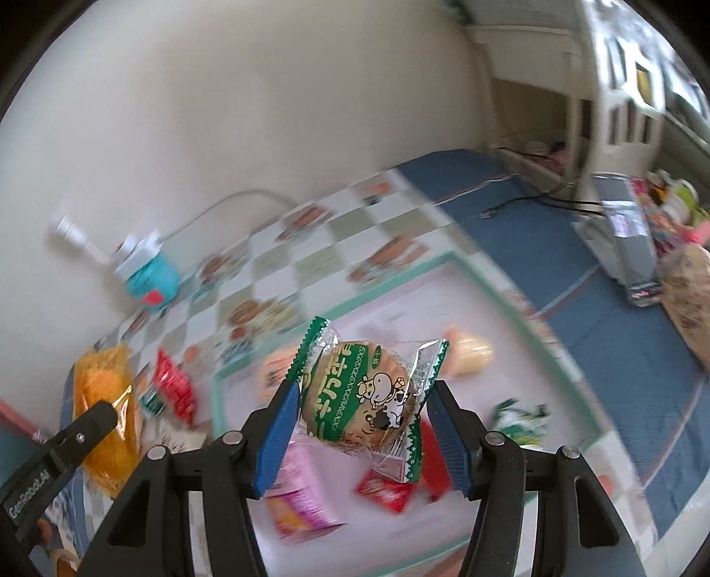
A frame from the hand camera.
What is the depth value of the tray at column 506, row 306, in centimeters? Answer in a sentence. The camera is separated from the tray at column 506, row 306 by 22cm.
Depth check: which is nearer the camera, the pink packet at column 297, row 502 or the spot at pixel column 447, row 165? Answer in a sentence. Between the pink packet at column 297, row 502 and the spot at pixel column 447, row 165, the one more in the foreground is the pink packet at column 297, row 502.
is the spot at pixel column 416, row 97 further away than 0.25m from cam Yes.
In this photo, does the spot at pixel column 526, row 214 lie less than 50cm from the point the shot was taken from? Yes.
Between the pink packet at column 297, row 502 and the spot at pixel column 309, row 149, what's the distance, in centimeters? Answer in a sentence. The real-world distance between the pink packet at column 297, row 502 and the spot at pixel column 309, row 149 is approximately 49cm.
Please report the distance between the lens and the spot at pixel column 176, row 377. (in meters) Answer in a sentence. From the viewpoint of this photo, the spot at pixel column 176, row 377 is 0.26m away.
